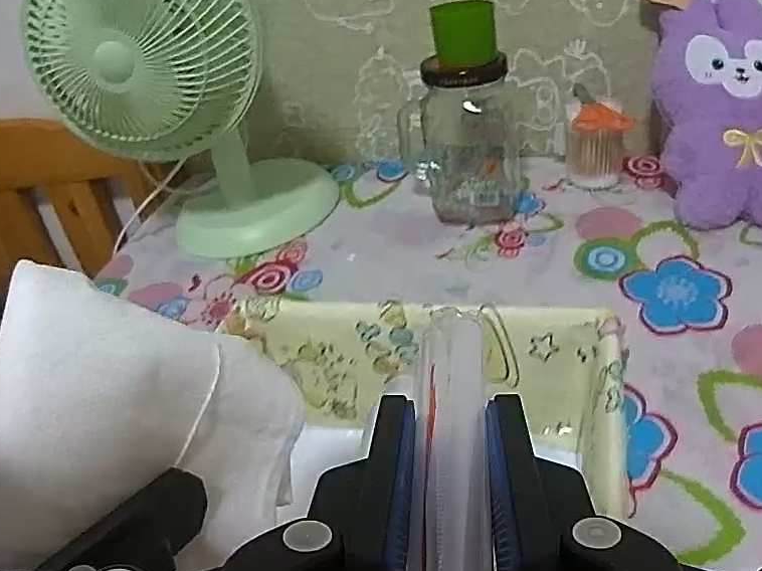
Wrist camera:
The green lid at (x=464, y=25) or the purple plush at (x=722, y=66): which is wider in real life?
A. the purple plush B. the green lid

A. the purple plush

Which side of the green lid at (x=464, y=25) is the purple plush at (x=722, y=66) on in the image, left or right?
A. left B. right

B. right

